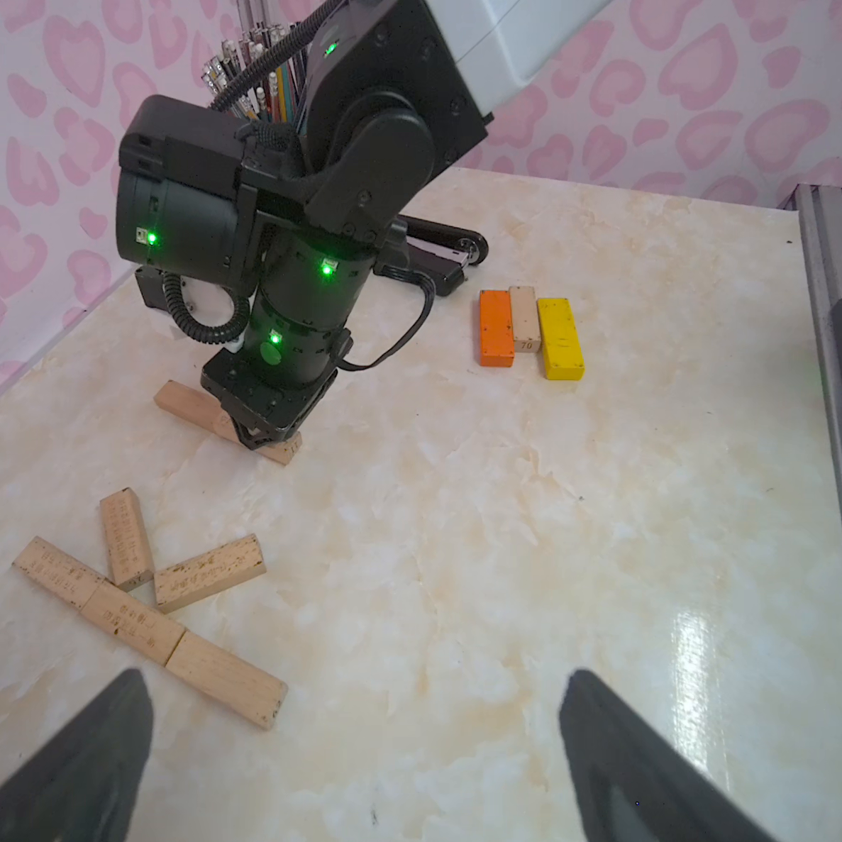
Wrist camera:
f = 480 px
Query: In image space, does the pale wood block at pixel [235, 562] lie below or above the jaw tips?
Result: Above
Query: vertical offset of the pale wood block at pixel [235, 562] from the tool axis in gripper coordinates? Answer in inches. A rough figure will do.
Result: Down: 6 inches
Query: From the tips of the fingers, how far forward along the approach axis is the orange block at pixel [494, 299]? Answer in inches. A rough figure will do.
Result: 16 inches
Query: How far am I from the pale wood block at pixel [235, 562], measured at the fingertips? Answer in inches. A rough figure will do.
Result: 10 inches
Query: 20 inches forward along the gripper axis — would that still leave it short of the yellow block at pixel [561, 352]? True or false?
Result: False
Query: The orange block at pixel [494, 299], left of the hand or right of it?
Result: Right
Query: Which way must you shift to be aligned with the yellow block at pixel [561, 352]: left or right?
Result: Right
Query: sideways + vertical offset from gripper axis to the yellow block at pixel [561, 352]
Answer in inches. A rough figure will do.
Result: Right: 7 inches; down: 2 inches
